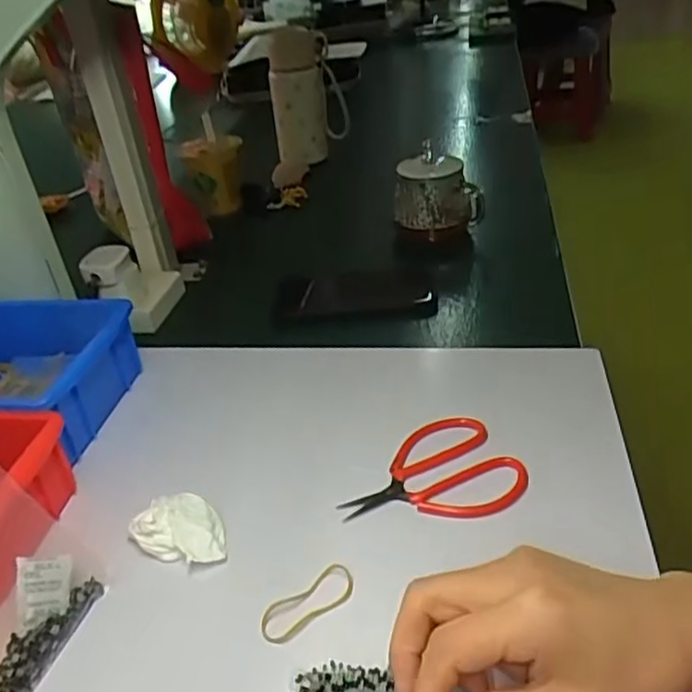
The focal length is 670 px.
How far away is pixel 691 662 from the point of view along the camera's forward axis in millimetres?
273

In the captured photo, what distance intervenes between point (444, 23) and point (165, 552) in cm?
189.4

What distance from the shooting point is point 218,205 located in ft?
2.997

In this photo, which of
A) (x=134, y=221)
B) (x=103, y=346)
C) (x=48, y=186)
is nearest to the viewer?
(x=103, y=346)

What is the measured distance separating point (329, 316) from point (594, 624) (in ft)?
1.441

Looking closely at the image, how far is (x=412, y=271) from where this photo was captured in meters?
0.805

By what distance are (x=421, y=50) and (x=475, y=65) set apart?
11.31 inches

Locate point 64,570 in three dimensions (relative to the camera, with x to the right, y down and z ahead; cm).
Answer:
(-15.7, 12.5, 37.1)

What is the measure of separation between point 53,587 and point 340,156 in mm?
1026

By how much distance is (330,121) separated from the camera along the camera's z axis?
41.77 inches

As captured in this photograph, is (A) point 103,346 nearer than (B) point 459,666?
No

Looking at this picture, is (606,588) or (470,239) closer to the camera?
(606,588)

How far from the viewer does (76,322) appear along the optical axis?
54.5 cm

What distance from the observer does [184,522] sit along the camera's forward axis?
395 millimetres

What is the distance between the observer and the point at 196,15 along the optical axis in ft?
5.353

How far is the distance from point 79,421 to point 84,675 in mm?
181

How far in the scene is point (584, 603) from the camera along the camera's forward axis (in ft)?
0.869

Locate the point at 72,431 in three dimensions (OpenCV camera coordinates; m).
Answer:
(-0.192, 0.060, 0.468)

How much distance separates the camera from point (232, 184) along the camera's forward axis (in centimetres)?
91.0

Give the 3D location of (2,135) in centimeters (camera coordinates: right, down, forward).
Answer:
(-24.5, -15.0, 47.6)

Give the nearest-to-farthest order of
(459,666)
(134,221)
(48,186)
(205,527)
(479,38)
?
(459,666) → (205,527) → (134,221) → (48,186) → (479,38)

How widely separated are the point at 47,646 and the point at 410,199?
561 mm

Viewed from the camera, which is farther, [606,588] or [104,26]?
[104,26]
